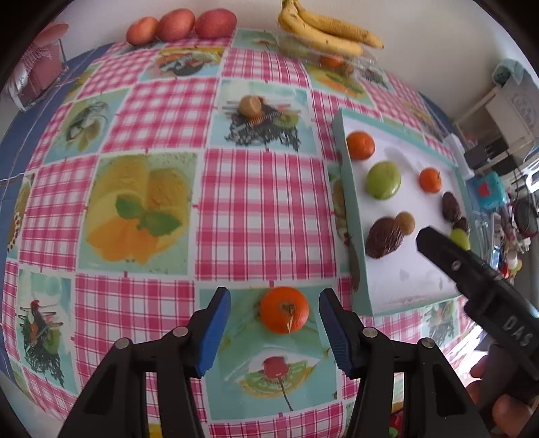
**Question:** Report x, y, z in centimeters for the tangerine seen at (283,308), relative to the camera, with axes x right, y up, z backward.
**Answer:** 0.7, -4.8, -13.4

